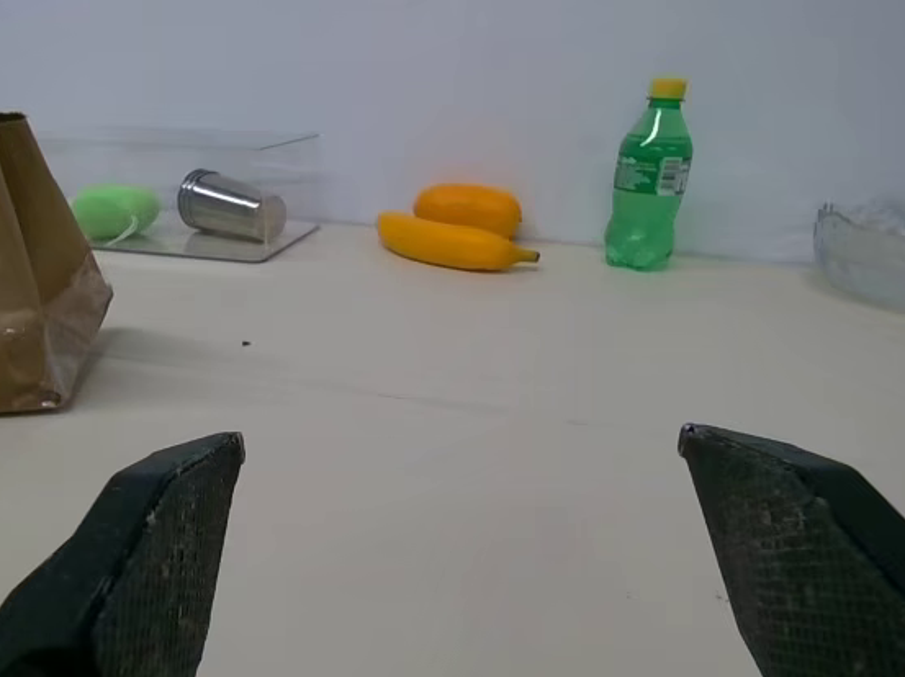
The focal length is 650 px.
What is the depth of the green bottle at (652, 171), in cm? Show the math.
Actual size ≈ 16.1 cm
Edge pixels: (634, 269), (669, 79)
Size in the image = √((669 - 634)² + (269 - 79)²) = 193 px
Depth = focal length × actual size / size in the image = 650 × 16.1 / 193 = 54.2 cm
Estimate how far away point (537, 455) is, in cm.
29.3
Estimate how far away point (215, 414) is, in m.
0.321
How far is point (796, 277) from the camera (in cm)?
59.2
